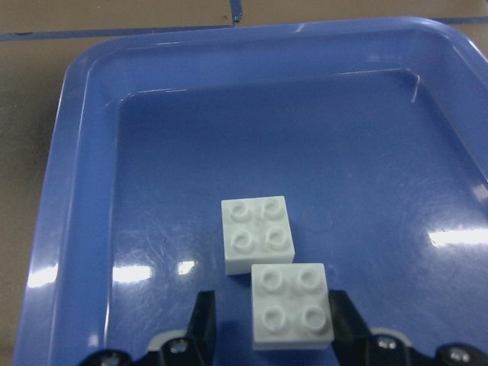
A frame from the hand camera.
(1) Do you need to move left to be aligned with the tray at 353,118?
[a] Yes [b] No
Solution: b
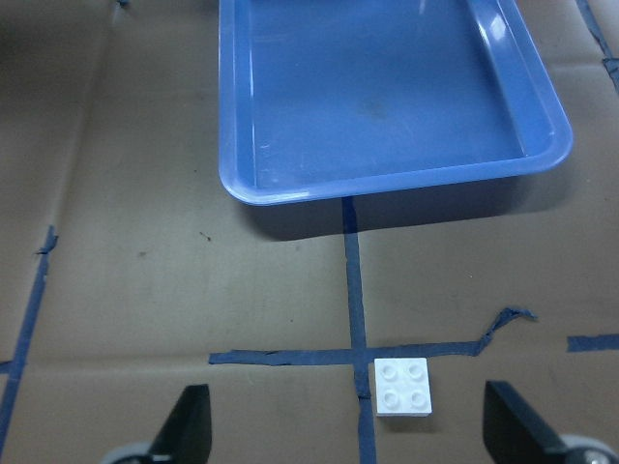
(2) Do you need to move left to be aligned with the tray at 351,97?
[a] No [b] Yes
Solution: a
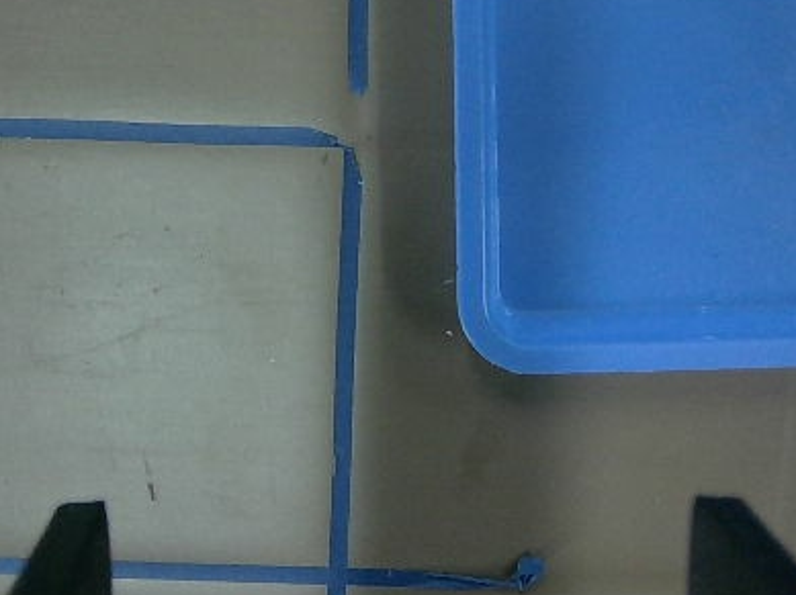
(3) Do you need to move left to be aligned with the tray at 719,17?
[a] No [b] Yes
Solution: a
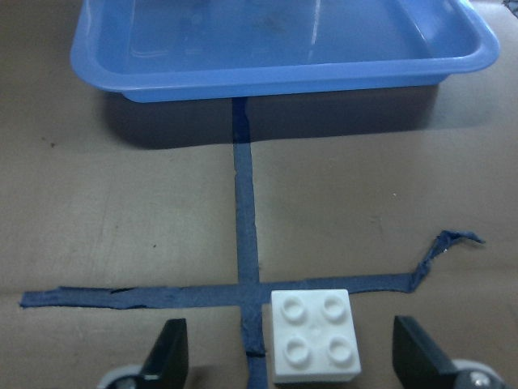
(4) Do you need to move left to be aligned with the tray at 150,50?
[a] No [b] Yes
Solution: b
